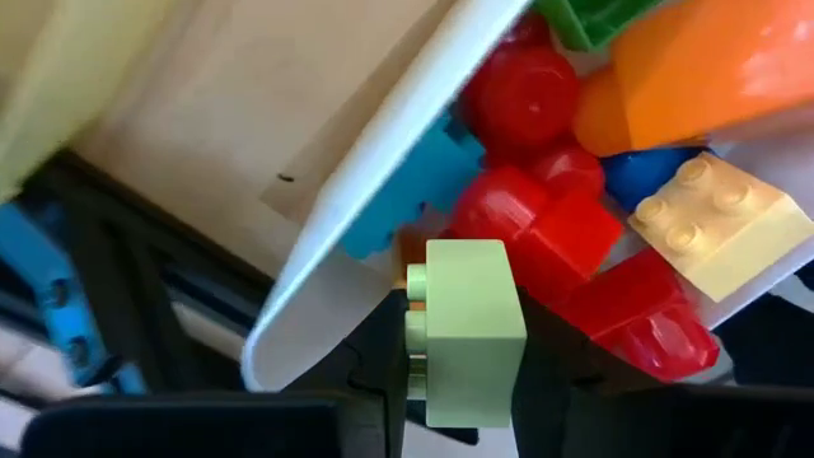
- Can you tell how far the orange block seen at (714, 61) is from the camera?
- around 9.3 centimetres
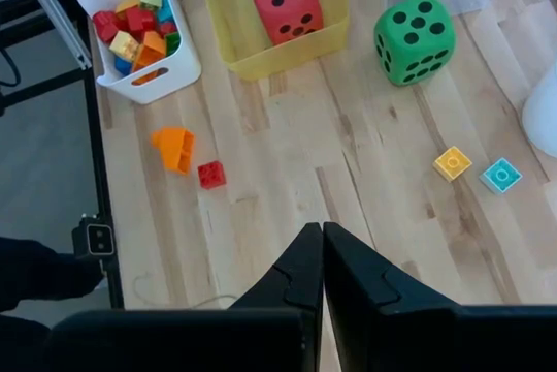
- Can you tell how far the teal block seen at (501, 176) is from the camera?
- around 41.3 centimetres
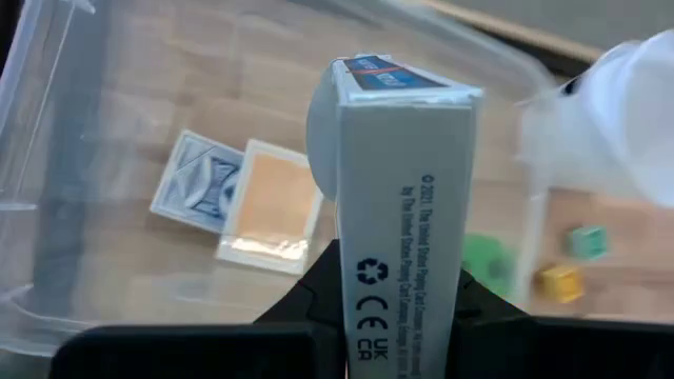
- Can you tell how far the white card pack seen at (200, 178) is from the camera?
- around 25.4 centimetres
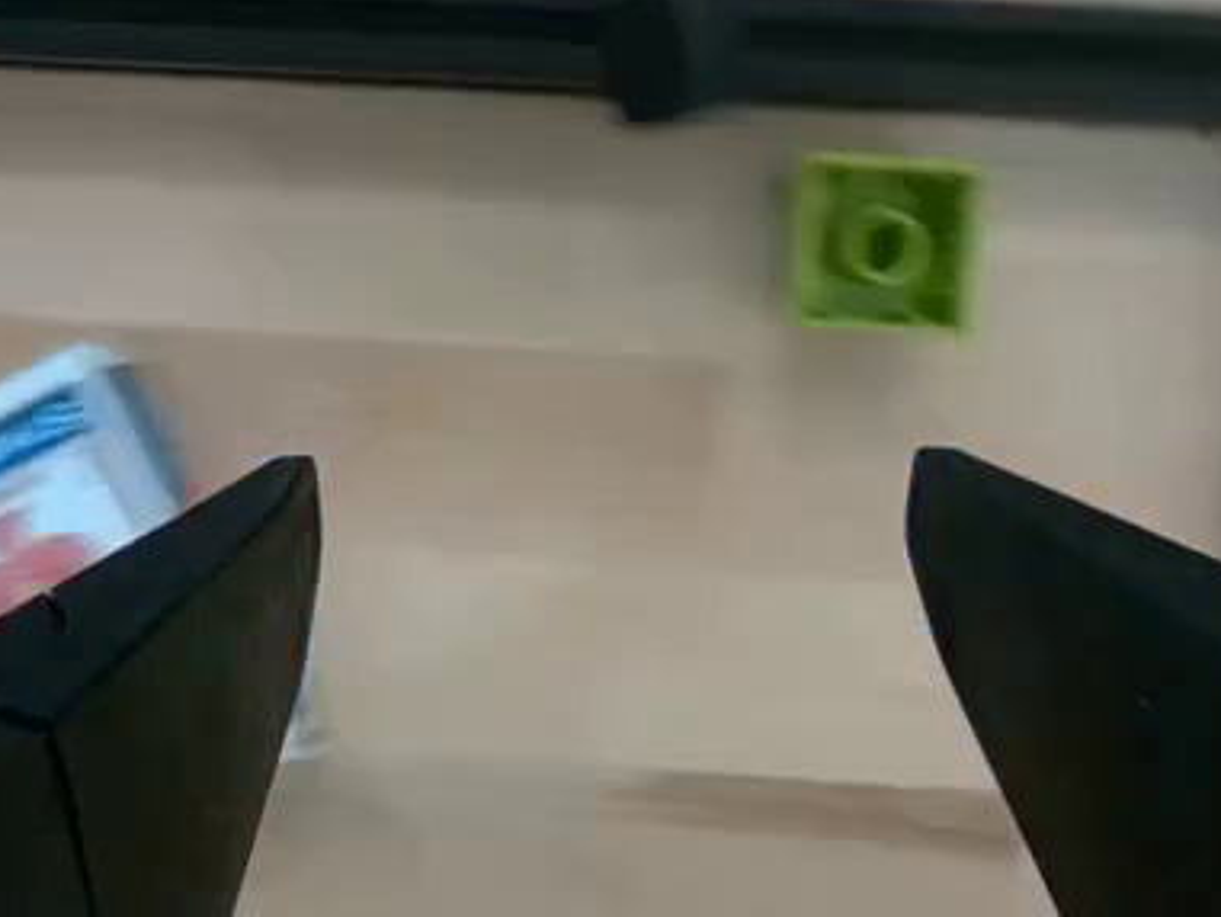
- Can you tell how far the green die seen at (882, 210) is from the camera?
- around 19.4 centimetres
